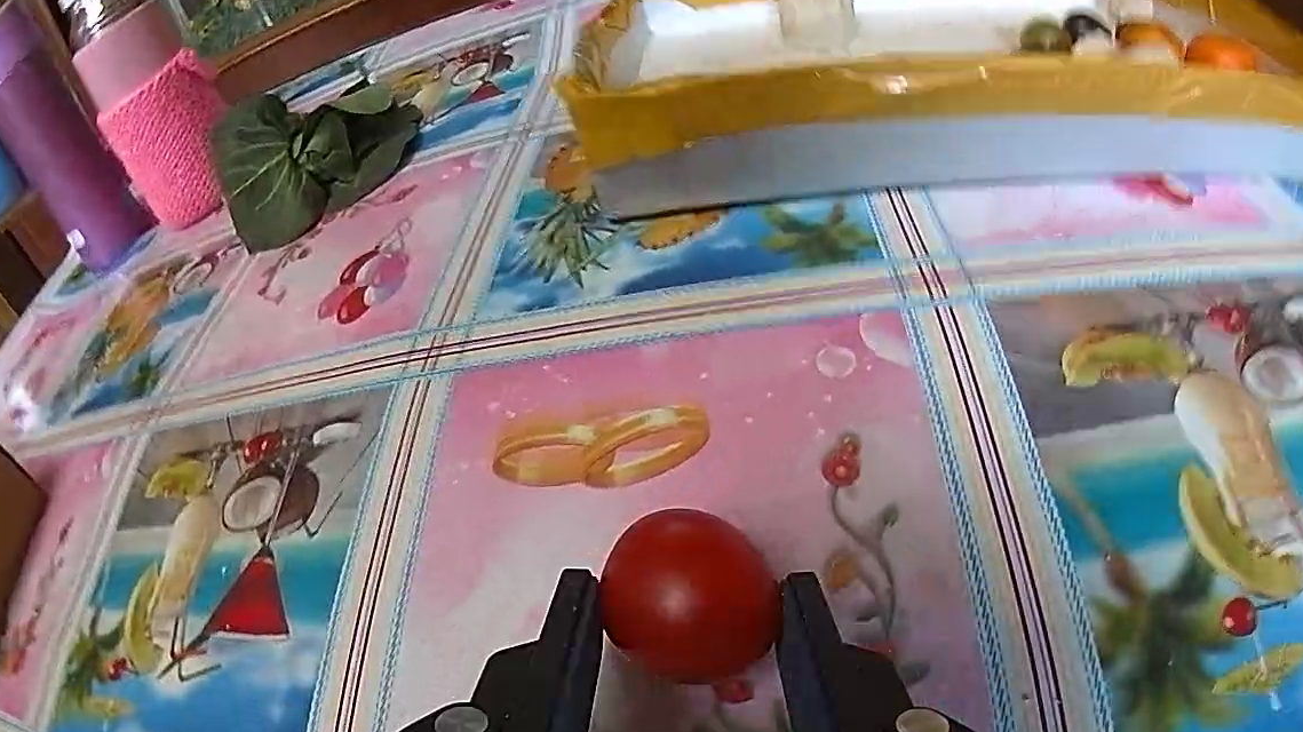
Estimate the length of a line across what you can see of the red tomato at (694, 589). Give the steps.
True span ~ 3.0 cm
Endpoints: (665, 680), (718, 517)
Span in pixels = sqrt((718 - 665)**2 + (680 - 517)**2) = 171 px
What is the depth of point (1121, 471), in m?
0.132
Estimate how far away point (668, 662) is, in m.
0.113
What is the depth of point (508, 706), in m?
0.082
